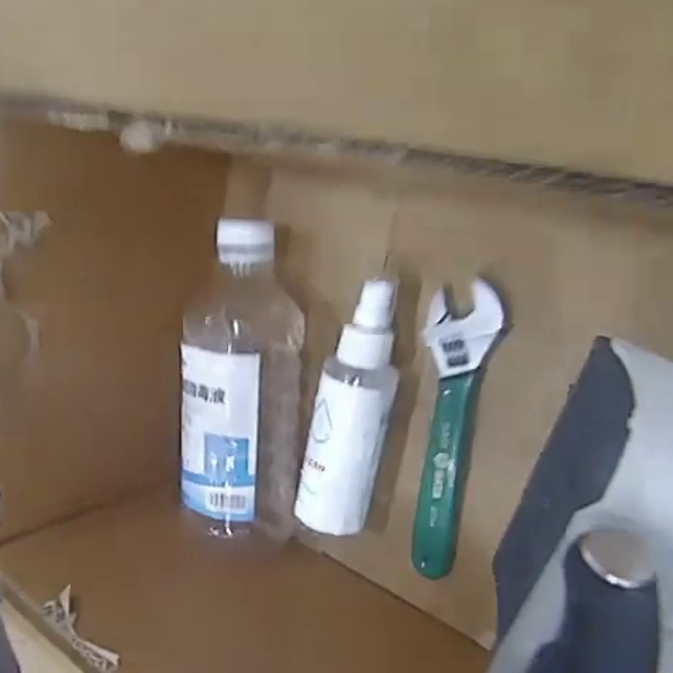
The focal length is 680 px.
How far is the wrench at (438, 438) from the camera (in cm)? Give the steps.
Real size: about 14.5 cm
Edges: (412, 561), (473, 282)
Size in the image = sqrt((473 - 412)^2 + (561 - 282)^2) = 286 px
Distance from the camera = focal length * real size / size in the image = 680 * 14.5 / 286 = 34.5 cm
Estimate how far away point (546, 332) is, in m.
0.296
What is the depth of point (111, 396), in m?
0.384
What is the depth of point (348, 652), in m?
0.321
